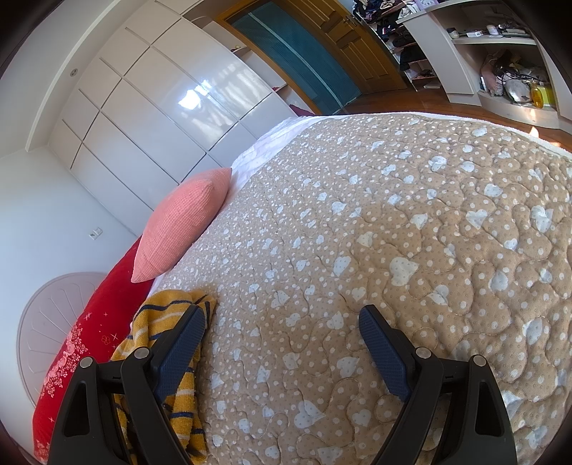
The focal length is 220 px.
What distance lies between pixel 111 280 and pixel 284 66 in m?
2.677

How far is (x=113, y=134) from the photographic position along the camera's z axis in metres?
1.406

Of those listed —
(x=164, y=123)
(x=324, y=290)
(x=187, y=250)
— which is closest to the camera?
(x=324, y=290)

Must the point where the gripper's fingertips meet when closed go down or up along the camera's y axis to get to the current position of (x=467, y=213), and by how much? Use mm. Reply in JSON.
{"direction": "up", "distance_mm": 61}

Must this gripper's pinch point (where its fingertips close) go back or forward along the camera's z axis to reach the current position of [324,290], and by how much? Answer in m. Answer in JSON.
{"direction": "forward", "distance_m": 0.055}

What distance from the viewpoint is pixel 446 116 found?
0.624 feet

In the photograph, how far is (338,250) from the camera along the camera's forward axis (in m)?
0.202

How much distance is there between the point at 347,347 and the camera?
0.136 meters

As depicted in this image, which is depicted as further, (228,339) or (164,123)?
(164,123)

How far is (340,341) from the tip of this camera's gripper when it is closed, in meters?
0.054

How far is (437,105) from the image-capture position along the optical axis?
3.441ft

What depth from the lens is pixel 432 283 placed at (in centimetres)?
11.7

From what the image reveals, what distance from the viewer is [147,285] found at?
791mm

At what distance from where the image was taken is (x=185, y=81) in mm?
1394

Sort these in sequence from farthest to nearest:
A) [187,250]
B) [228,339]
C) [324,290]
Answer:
[187,250] > [228,339] > [324,290]

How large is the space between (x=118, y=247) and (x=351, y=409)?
83.77 inches

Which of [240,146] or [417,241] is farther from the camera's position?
[240,146]

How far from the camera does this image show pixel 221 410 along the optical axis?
0.168 m

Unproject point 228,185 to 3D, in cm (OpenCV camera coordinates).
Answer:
(-18.7, -21.7, 76.1)

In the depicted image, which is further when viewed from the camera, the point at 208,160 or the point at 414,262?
the point at 208,160

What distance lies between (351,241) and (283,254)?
9.6cm

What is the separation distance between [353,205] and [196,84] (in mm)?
1987

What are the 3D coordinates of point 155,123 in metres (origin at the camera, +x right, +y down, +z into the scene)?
(-1.094, -1.068, 1.500)

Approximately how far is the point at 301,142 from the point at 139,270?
62.0 centimetres

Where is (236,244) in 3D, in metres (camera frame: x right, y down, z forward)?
(-0.079, -0.003, 0.398)

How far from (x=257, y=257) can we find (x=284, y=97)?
238.9 centimetres

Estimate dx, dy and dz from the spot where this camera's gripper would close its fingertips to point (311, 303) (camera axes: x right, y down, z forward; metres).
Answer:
(0.026, 0.013, 0.057)
